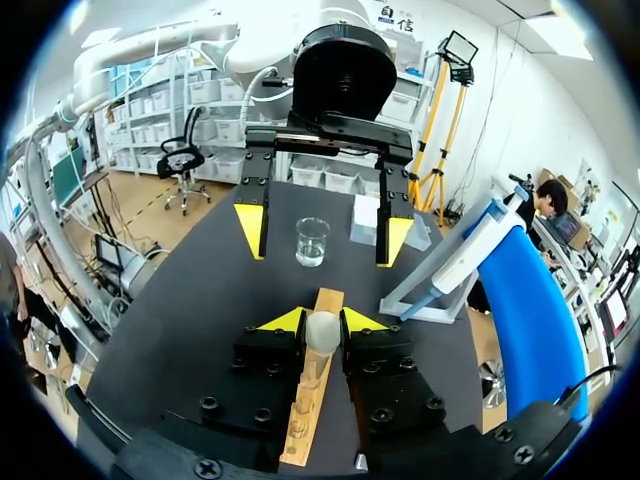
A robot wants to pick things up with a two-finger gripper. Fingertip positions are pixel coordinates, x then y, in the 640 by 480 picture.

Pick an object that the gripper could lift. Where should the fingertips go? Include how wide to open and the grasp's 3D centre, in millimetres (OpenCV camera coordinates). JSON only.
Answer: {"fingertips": [[290, 237], [332, 242]], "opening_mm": 84, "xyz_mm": [-25, 14, 423]}

